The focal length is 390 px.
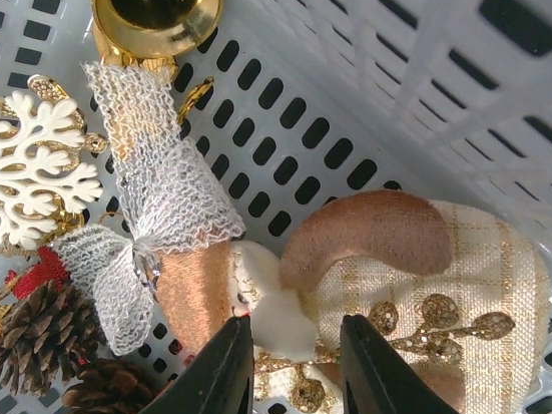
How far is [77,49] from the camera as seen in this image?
0.122m

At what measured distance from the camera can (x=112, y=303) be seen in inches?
5.12

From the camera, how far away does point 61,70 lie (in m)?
0.124

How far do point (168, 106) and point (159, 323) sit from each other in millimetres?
86

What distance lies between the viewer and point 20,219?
0.465 feet

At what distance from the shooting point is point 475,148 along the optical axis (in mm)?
60

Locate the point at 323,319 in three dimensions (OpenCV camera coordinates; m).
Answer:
(0.013, 0.031, 0.108)

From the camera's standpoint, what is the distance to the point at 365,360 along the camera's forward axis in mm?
68

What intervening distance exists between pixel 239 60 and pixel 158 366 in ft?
0.401

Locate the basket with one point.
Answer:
(421, 75)

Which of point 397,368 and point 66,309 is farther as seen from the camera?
point 66,309

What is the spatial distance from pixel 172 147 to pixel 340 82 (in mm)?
49

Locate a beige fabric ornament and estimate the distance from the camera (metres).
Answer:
(441, 266), 0.085 metres

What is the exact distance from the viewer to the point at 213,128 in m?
0.119

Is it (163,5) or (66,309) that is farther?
(66,309)

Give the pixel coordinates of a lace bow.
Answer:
[150, 205]

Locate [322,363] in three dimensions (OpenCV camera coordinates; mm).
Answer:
(12, 42, 105)

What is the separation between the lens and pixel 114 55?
108mm

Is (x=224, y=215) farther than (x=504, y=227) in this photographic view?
Yes

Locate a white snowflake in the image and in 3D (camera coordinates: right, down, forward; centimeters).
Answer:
[20, 170], at (-8.4, -1.2, 12.9)

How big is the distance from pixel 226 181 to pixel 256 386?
6.1cm
